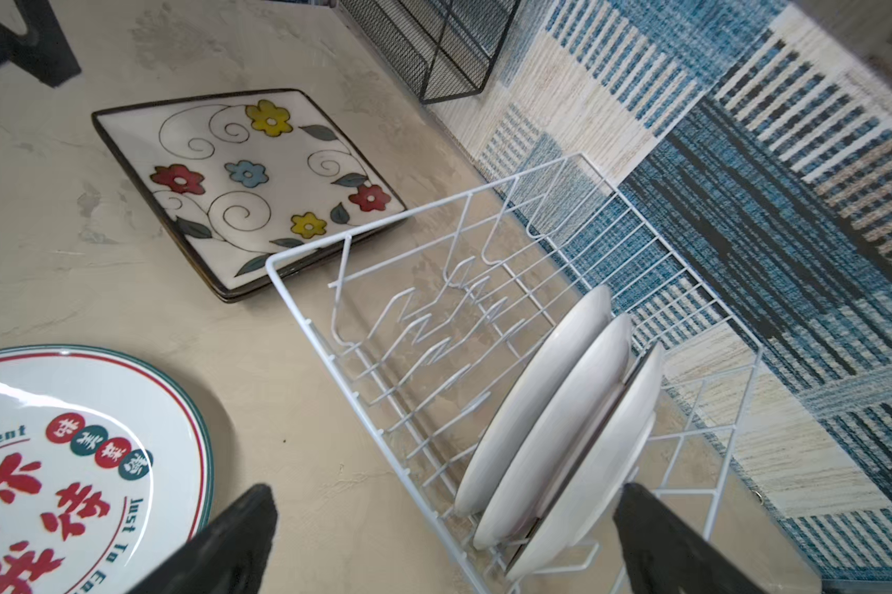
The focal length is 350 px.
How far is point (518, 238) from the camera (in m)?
0.542
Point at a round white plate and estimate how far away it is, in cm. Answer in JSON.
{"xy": [593, 380], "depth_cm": 20.8}
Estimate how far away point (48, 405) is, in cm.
23.2
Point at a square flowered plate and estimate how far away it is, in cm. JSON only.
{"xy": [252, 178], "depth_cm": 35.7}
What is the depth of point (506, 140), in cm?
56.6
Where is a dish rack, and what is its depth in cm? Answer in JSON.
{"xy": [492, 258], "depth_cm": 49.5}
